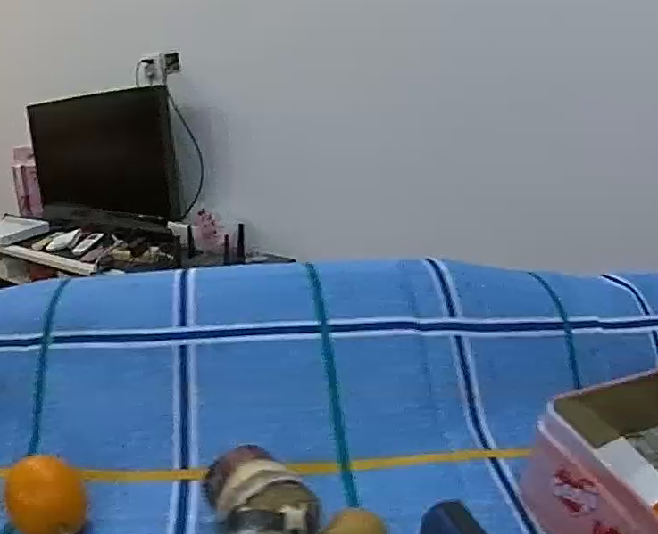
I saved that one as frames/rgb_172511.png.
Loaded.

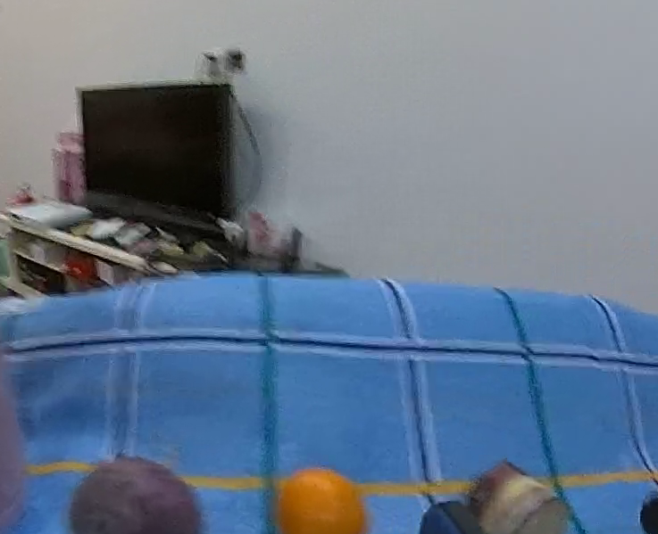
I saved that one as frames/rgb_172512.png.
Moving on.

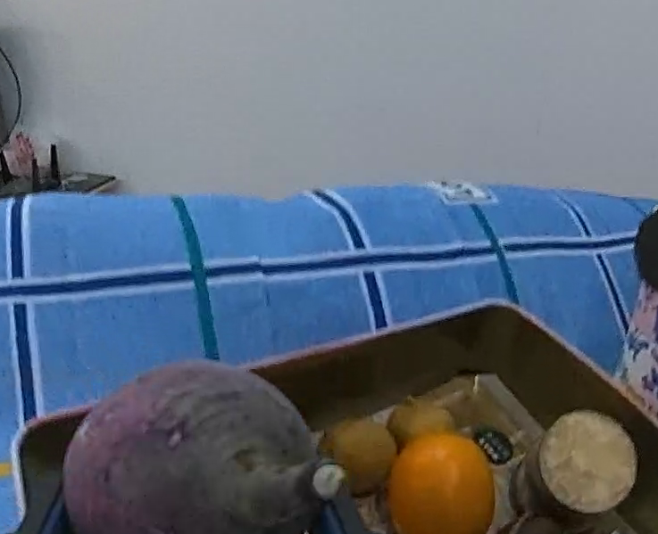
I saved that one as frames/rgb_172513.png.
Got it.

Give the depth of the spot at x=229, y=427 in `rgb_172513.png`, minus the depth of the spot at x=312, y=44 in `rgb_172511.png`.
-4.4ft
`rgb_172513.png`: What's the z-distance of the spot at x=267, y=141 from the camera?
4.2ft
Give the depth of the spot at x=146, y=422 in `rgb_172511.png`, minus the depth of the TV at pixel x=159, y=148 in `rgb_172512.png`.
-5.0ft
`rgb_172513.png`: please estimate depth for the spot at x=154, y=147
4.5ft
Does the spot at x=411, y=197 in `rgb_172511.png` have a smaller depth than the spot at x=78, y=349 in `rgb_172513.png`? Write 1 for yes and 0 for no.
0
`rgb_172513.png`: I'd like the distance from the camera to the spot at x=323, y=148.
4.1ft
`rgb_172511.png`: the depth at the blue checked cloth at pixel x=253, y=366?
0.9ft
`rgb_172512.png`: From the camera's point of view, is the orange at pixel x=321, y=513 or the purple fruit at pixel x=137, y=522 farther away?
the orange
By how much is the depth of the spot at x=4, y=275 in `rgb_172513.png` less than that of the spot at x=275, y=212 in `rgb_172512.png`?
5.1ft
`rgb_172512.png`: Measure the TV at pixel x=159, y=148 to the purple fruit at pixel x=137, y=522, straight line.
5.8ft
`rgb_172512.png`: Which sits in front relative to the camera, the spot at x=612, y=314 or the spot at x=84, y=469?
the spot at x=84, y=469
